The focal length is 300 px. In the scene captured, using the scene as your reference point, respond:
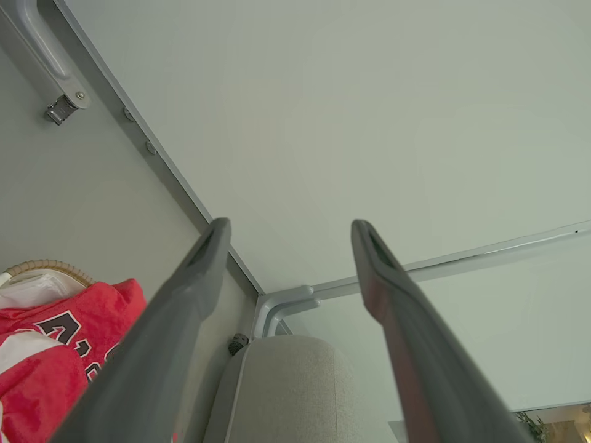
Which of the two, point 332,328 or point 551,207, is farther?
point 332,328

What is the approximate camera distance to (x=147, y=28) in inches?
21.61

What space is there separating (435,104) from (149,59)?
58.7 centimetres

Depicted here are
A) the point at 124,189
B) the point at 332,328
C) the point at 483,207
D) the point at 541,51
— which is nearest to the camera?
the point at 541,51

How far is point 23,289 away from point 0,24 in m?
0.505

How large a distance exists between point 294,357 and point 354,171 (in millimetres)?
449

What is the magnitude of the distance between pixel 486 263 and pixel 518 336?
0.393m

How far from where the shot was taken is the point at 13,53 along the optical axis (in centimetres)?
49.0

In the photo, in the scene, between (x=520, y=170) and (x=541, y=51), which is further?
(x=520, y=170)

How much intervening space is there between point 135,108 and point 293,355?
2.192 ft

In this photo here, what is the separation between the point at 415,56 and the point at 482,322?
860mm

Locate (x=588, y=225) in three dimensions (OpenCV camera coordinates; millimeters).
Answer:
(722, 10, 736)

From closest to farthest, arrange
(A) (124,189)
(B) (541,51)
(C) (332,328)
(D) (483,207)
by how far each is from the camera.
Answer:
(B) (541,51)
(A) (124,189)
(D) (483,207)
(C) (332,328)

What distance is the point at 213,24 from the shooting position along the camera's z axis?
1.774ft

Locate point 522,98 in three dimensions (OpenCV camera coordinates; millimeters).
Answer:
(438, -238, 572)

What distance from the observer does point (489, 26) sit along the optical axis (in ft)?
1.650

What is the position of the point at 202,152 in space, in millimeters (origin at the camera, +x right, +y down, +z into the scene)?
(-221, -166, 706)

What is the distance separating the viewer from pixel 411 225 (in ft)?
2.609

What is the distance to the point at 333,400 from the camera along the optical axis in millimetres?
616

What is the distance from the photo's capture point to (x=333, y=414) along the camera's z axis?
593 mm

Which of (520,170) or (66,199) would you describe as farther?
(520,170)

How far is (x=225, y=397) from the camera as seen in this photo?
68.0cm

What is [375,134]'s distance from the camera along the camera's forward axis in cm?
64.9
